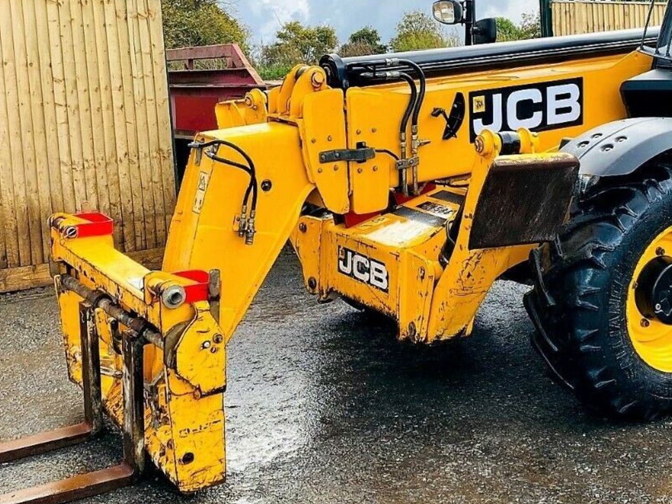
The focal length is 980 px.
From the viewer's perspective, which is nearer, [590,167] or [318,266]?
[590,167]

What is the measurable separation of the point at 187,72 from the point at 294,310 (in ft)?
11.7

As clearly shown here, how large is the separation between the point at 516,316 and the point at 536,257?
2055mm

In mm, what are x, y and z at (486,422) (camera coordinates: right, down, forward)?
(678, 760, 4441)

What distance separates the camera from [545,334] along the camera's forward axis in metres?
4.12

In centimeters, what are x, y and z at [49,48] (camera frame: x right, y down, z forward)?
(-214, -153, 747)

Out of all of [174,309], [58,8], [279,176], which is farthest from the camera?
[58,8]

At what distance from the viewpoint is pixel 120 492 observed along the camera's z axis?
3913 millimetres

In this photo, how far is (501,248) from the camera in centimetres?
404

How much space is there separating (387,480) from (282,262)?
14.3ft

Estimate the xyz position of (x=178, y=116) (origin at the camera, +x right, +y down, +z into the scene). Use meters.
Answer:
(-1.47, -1.28, 9.33)

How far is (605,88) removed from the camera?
5.11 m

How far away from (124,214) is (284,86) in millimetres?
3814

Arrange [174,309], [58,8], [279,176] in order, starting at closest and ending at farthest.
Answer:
[174,309]
[279,176]
[58,8]

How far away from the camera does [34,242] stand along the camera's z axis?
759 cm

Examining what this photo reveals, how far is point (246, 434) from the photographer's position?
176 inches

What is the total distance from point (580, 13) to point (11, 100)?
6.03 meters

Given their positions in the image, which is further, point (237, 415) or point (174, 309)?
point (237, 415)

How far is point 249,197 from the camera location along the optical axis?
4.20 metres

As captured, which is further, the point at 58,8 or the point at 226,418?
the point at 58,8

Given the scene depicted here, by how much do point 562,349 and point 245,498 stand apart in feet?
4.58

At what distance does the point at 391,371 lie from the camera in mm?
5164

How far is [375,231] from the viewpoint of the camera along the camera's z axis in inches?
175
